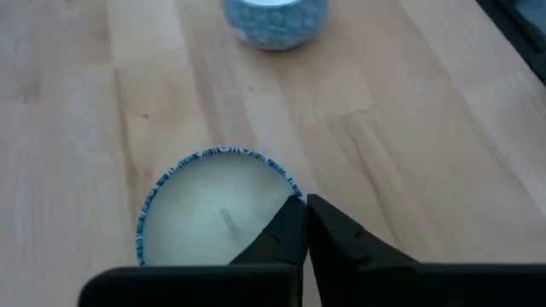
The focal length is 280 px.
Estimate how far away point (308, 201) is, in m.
0.099
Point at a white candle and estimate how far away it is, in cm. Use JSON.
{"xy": [218, 200], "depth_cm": 12.1}
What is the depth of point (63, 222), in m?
0.141
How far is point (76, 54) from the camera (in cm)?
18.1
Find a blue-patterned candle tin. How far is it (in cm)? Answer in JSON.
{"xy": [277, 26], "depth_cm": 14.6}
